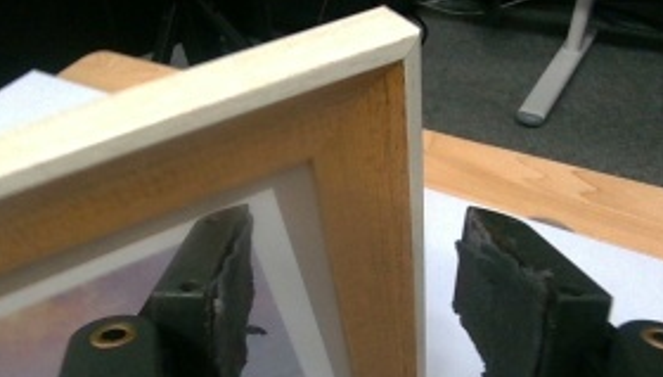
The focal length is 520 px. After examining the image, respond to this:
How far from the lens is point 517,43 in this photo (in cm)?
168.6

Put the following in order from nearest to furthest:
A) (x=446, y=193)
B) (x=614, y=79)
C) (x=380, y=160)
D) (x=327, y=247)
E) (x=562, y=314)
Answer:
(x=562, y=314)
(x=380, y=160)
(x=327, y=247)
(x=446, y=193)
(x=614, y=79)

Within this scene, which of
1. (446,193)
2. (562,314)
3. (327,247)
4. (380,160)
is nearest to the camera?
(562,314)

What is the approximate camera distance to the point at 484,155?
41.6 cm

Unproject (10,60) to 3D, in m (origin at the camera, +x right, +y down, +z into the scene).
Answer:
(-0.737, -0.294, 1.160)

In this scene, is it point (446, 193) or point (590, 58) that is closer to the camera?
point (446, 193)

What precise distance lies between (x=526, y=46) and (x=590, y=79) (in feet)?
0.80

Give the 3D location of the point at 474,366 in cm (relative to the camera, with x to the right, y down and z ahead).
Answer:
(7.5, 9.3, 26.7)

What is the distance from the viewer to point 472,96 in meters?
1.52

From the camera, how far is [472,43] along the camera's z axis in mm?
1718

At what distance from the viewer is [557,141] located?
134.6 cm

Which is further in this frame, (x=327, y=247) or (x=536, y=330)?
(x=327, y=247)

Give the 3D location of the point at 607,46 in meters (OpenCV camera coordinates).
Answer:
(0.829, -0.425, 1.623)

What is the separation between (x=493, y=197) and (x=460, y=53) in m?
1.41

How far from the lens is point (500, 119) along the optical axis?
4.694ft

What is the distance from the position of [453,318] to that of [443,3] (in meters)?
1.79

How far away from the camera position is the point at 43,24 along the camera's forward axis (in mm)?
1219

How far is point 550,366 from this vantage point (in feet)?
0.24

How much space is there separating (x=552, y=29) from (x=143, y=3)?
4.164ft

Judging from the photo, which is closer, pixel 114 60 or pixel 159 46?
pixel 114 60

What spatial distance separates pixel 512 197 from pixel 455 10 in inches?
64.18

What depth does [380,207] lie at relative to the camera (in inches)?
6.37

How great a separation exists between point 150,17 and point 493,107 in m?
1.02
